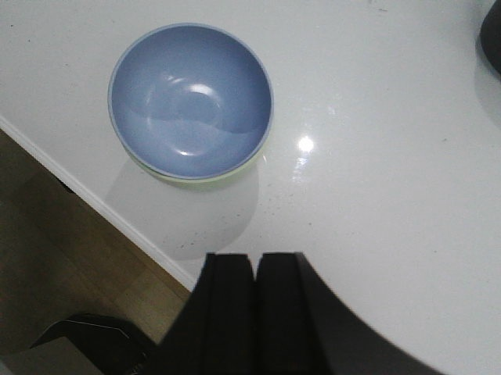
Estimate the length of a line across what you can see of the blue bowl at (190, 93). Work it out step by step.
True span ≈ 13.4 cm
Opposite edges: (108, 102), (272, 102)
Span in pixels = 272 - 108 = 164 px
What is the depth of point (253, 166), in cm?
37.8
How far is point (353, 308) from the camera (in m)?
0.319
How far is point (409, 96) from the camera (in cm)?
42.0
